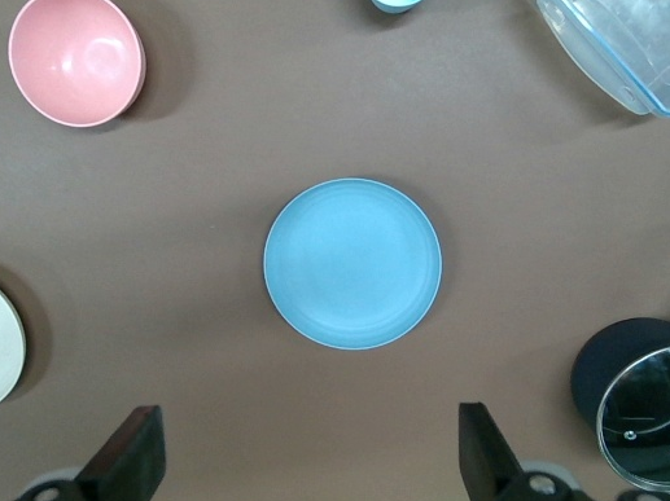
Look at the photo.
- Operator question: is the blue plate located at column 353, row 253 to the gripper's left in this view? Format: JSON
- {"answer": false}
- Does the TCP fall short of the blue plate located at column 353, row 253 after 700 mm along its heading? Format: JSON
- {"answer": false}
